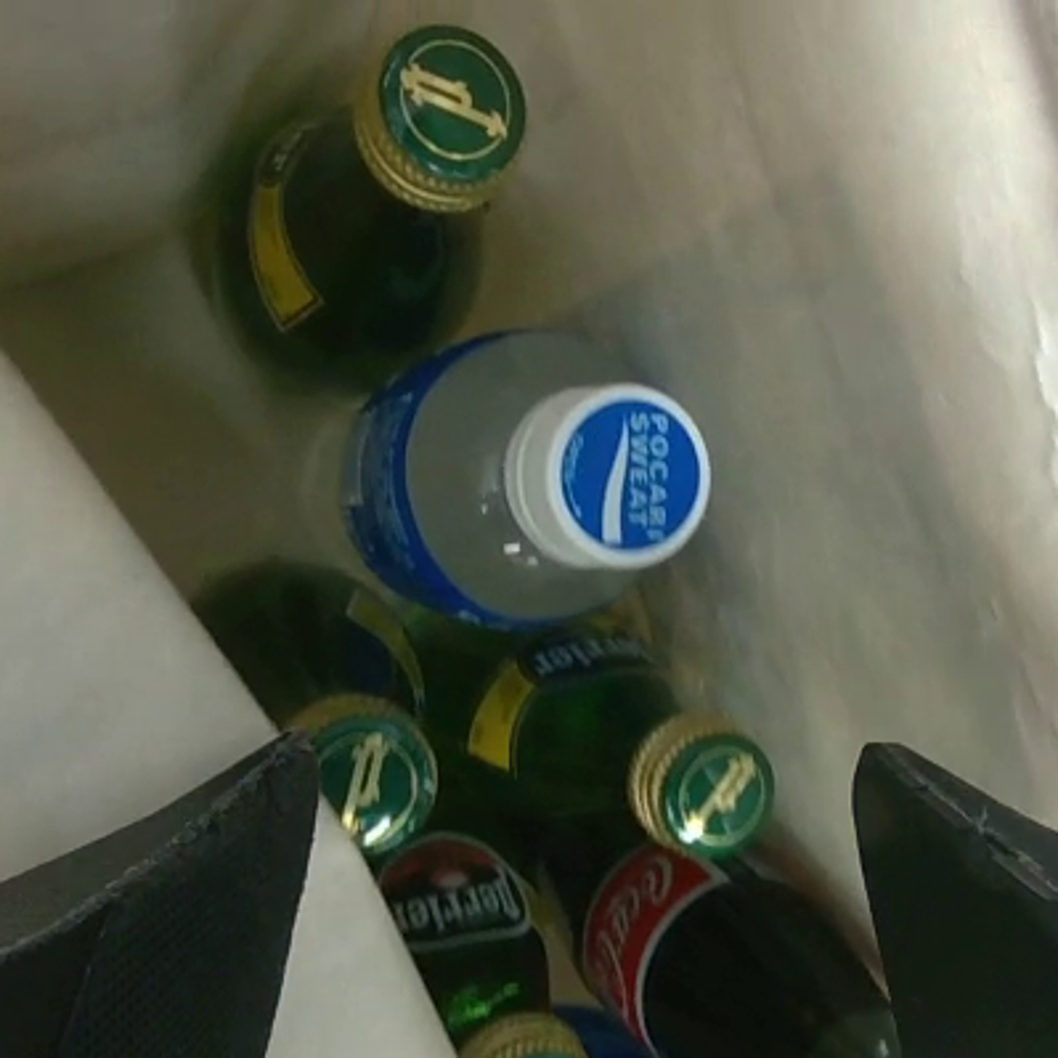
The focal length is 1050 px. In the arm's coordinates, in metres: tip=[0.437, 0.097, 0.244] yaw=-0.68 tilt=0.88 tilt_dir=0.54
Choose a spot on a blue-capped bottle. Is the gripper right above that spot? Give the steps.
Blue-capped bottle: at (518, 478)
Where the gripper would land: (425, 689)
Offset right in the picture ≈ 0.000 m
Offset up in the picture ≈ 0.043 m
Picture right, in the arm's axes = (cos(yaw), sin(yaw)) = (cos(-0.68), sin(-0.68)) = (0.778, -0.629)
Picture up, in the arm's axes = (-sin(yaw), cos(yaw)) = (0.629, 0.778)
Move = offset right · picture right + offset up · picture up = 0.000 · (0.778, -0.629) + 0.043 · (0.629, 0.778) = (0.027, 0.033) m
New position = tip + move = (0.437, 0.097) + (0.027, 0.033) = (0.464, 0.130) m
Length of the move = √(0.027² + 0.033²) = 0.043 m
Lined up (within 0.02 m)? 0.043 ≥ 0.02, so no
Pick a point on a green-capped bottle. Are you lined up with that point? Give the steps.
Green-capped bottle: at (346, 237)
Where the gripper would land: (425, 689)
Offset right in the picture ≈ -0.020 m
Offset up in the picture ≈ 0.095 m
Picture right, in the arm's axes = (cos(yaw), sin(yaw)) = (cos(-0.68), sin(-0.68)) = (0.778, -0.629)
Picture up, in the arm's axes = (-sin(yaw), cos(yaw)) = (0.629, 0.778)
Move = offset right · picture right + offset up · picture up = -0.020 · (0.778, -0.629) + 0.095 · (0.629, 0.778) = (0.044, 0.086) m
New position = tip + move = (0.437, 0.097) + (0.044, 0.086) = (0.481, 0.183) m
Length of the move = √(0.044² + 0.086²) = 0.097 m
Lined up (within 0.02 m)? 0.097 ≥ 0.02, so no
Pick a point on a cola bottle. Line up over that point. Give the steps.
Cola bottle: at (711, 955)
Where the gripper would land: (425, 689)
Offset right in the picture ≈ 0.059 m
Offset up in the picture ≈ -0.062 m
Picture right, in the arm's axes = (cos(yaw), sin(yaw)) = (cos(-0.68), sin(-0.68)) = (0.778, -0.629)
Picture up, in the arm's axes = (-sin(yaw), cos(yaw)) = (0.629, 0.778)
Move = offset right · picture right + offset up · picture up = 0.059 · (0.778, -0.629) + (-0.062) · (0.629, 0.778) = (0.007, -0.085) m
New position = tip + move = (0.437, 0.097) + (0.007, -0.085) = (0.444, 0.012) m
Length of the move = √(0.007² + (-0.085)²) = 0.085 m
Lined up before the move (within 0.02 m)? 0.085 ≥ 0.02, so no
